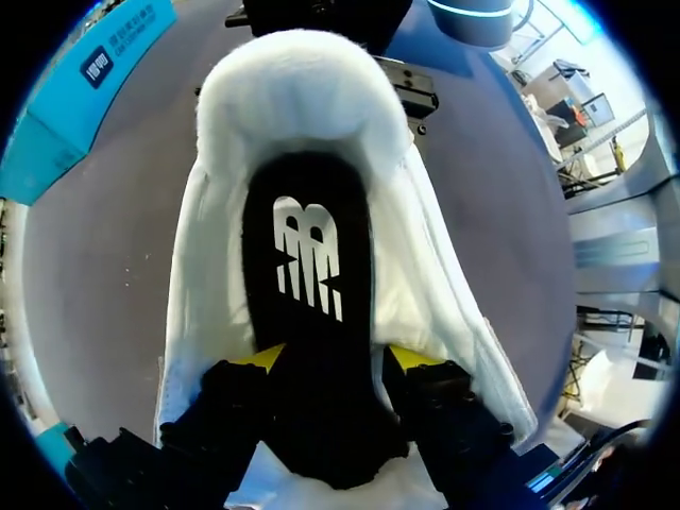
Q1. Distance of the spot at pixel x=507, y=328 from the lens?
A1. 16.1 centimetres

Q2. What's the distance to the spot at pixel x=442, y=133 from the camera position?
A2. 16.7 centimetres

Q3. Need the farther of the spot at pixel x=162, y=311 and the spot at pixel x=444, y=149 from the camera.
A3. The spot at pixel x=444, y=149

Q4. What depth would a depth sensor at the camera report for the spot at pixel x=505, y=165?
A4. 17.8 centimetres

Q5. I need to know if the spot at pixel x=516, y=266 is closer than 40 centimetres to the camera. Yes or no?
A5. Yes

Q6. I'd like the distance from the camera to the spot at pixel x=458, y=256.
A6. 15.7 centimetres

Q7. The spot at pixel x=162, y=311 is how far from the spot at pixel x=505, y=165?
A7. 34.5 centimetres

